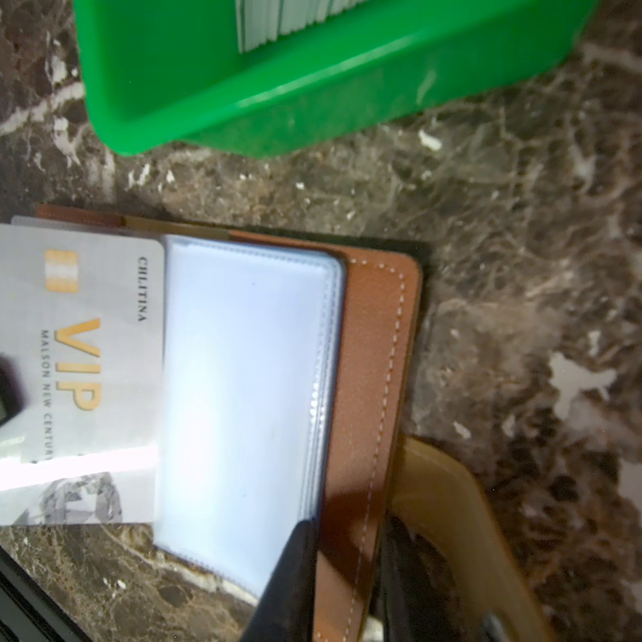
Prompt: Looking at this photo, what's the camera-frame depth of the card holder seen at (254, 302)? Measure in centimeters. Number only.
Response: 9.5

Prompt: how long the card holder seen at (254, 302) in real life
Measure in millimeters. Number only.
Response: 94

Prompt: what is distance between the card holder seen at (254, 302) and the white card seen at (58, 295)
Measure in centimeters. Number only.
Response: 6.0

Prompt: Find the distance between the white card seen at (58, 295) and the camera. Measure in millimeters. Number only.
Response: 104

